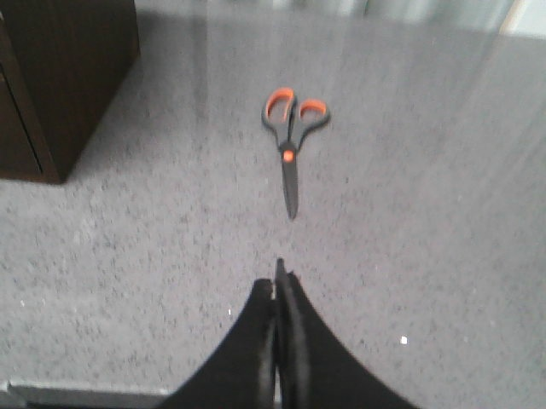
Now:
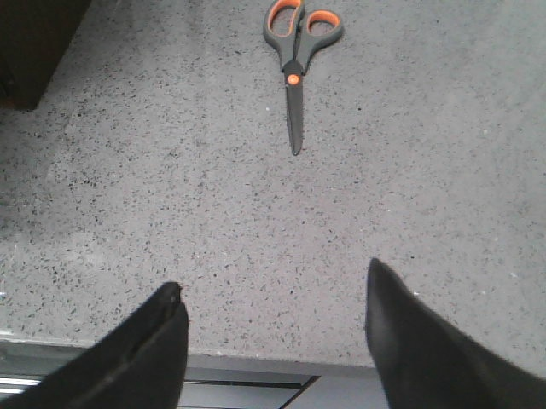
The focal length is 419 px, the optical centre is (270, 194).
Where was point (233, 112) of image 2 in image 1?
[236, 184]
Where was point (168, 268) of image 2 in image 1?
[178, 319]
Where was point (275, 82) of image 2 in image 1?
[273, 158]
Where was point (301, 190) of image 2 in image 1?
[297, 249]
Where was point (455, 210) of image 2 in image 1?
[436, 266]
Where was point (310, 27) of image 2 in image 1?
[302, 114]
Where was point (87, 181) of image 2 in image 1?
[108, 244]
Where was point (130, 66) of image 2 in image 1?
[147, 147]
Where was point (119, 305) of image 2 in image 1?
[135, 353]
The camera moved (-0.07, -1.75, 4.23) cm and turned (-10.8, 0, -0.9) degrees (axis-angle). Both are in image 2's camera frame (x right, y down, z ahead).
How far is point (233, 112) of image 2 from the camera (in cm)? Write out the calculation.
Same point in image 1: (236, 184)
Lens distortion: small
Corrected for the turn = (236, 184) rotated by (10.8, 0, 0.9) degrees = (236, 103)
Shift in y = 103 - 112 = -9 px, too small to triangulate
Depth by eye ≈ 35.4 cm
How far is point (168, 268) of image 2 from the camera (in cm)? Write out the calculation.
Same point in image 1: (178, 319)
Lens distortion: small
Corrected for the turn = (178, 319) rotated by (10.8, 0, 0.9) degrees = (180, 235)
Shift in y = 235 - 268 = -33 px
Pixels from centre = 235 - 194 = 41 px
Depth = (focal length × move down - pixels from centre × move ahead) / shift = (419 × (-1.75) - 41 × 4.23) / (-33) = (-733.25 - 173.43) / (-33) = -906.68 / (-33) = 27.5 cm
